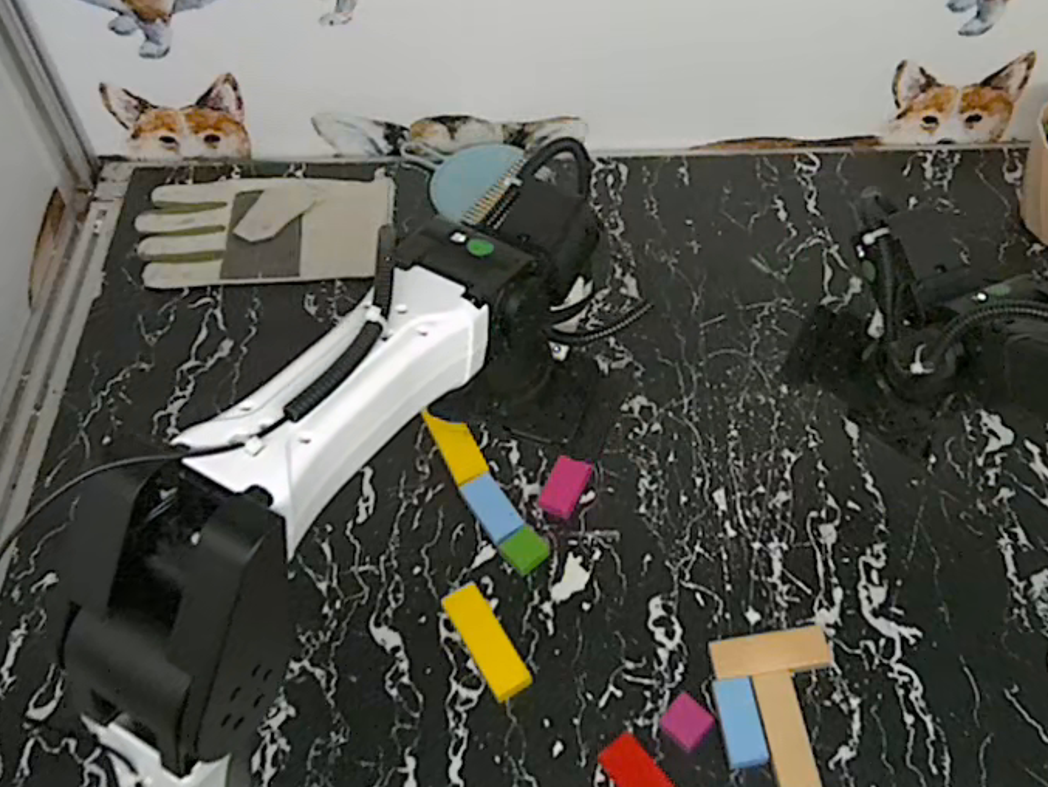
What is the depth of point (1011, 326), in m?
0.682
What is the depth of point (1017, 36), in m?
1.179
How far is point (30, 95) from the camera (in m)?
1.155
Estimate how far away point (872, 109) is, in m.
1.254
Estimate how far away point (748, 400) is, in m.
1.048
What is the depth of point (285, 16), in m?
1.134
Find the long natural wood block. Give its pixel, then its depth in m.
(762, 654), 0.907 m
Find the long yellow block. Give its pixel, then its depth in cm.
(496, 657), 89.2 cm
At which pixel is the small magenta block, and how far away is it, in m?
(688, 721), 0.861 m
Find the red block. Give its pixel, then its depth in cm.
(644, 783), 83.4 cm
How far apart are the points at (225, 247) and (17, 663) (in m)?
0.423
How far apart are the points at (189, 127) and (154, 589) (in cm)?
81.6
